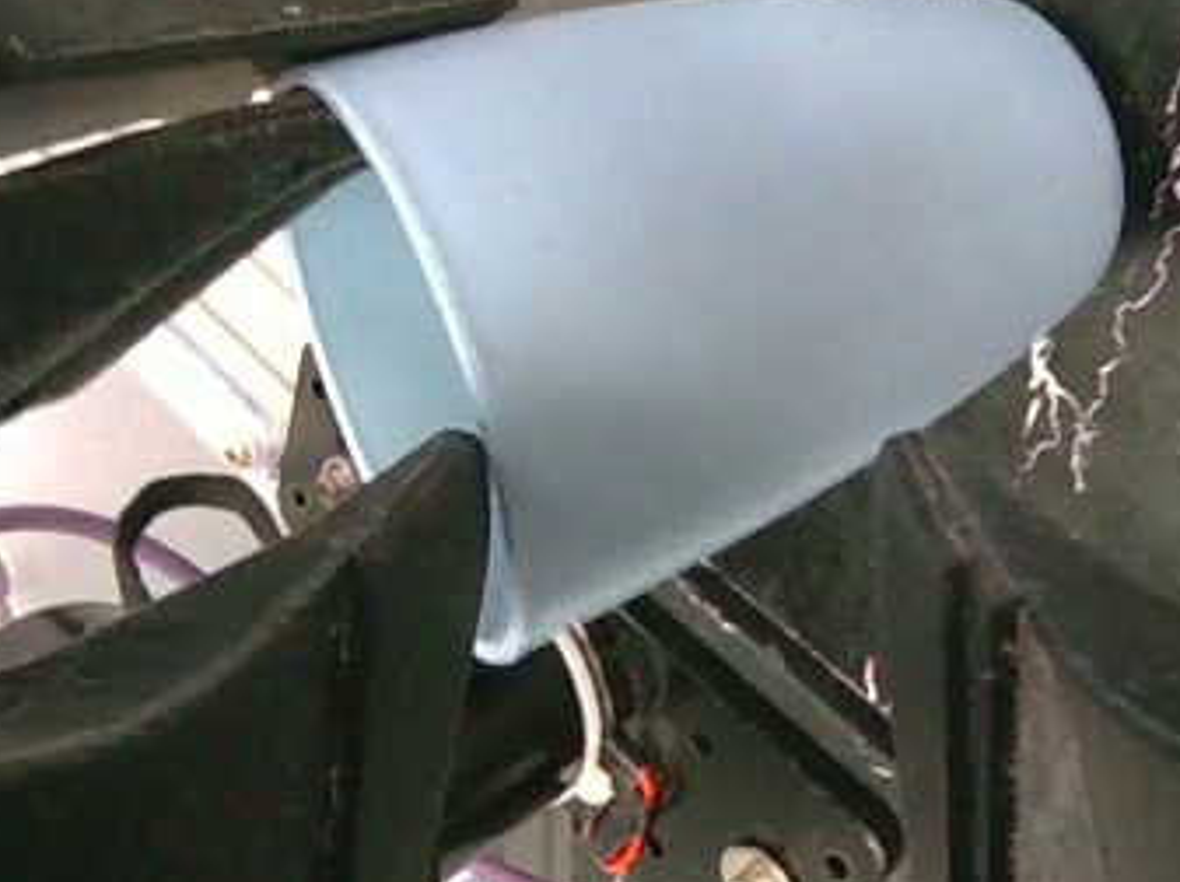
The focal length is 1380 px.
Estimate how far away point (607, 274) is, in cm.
14.8
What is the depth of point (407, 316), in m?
0.197
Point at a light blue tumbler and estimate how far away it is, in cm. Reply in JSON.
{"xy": [691, 250], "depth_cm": 15.4}
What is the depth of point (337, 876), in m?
0.089
